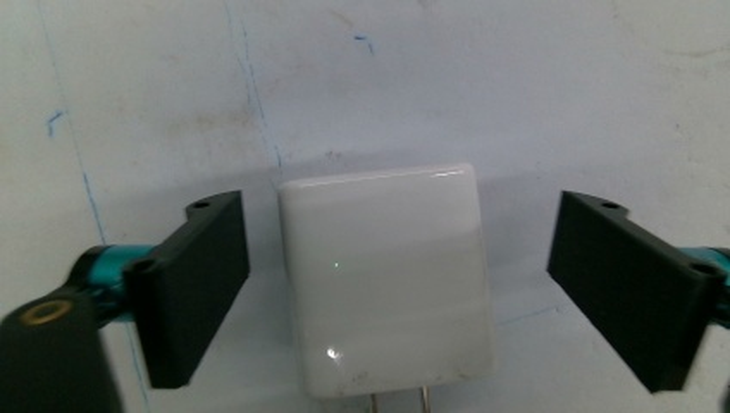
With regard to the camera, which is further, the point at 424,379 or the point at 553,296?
the point at 553,296

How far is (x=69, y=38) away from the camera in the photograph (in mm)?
109

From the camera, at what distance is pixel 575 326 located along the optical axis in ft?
0.356

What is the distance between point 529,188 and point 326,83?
0.067m

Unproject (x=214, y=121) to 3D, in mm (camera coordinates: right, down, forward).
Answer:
(-44, -25, 109)

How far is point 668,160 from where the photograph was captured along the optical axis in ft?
0.365

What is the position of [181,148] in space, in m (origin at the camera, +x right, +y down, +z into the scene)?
(-0.054, -0.017, 0.108)

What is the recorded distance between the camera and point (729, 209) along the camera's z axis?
11.1 cm

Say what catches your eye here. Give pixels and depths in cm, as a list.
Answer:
- little white charger block (388, 276): 8.2 cm

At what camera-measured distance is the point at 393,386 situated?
0.266ft

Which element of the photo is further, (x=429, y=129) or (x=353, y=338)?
(x=429, y=129)

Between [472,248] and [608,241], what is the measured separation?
0.084 feet

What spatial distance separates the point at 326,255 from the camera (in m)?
0.082

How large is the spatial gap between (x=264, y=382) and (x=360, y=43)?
103 mm

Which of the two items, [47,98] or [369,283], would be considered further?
[47,98]

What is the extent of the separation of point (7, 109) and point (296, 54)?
0.085 metres

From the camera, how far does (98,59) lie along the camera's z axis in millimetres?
109

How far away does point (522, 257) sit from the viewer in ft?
0.358
